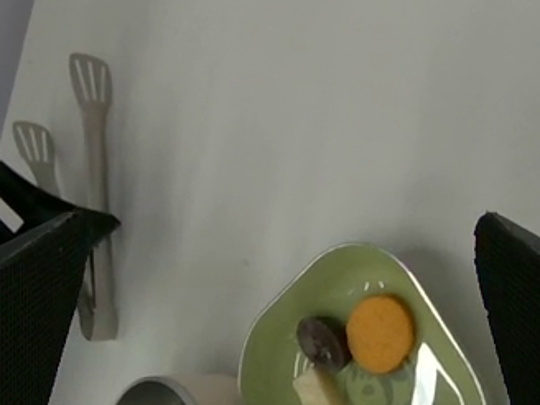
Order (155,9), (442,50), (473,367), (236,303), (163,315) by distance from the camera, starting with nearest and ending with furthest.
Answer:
(473,367) < (442,50) < (236,303) < (163,315) < (155,9)

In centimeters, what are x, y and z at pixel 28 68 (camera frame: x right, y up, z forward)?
(-29.3, 16.4, 78.0)

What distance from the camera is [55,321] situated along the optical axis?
0.134 m

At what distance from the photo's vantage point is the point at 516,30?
33.9 centimetres

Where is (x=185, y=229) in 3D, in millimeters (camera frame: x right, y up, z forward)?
(-67, -20, 518)

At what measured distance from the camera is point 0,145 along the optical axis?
0.811m

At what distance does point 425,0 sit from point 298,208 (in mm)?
157

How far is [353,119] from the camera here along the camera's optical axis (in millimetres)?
412

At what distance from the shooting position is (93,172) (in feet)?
2.060

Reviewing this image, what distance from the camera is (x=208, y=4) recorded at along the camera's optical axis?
0.541 metres

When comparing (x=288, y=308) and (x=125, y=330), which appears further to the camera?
(x=125, y=330)

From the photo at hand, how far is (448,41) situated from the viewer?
0.369 m

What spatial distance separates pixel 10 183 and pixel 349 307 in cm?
28.7

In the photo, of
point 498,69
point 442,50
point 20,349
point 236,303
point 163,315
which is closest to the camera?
point 20,349

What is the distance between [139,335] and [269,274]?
154mm

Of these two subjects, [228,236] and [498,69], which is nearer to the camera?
[498,69]

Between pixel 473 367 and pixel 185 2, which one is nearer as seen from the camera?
pixel 473 367

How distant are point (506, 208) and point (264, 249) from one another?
0.583 feet

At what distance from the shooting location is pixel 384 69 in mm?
400

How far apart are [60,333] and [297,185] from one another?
311mm

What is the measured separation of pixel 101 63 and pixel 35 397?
22.45 inches

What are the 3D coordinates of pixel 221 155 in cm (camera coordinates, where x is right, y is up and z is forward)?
(-3.7, 3.7, 50.0)

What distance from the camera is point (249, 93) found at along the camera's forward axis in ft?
1.596
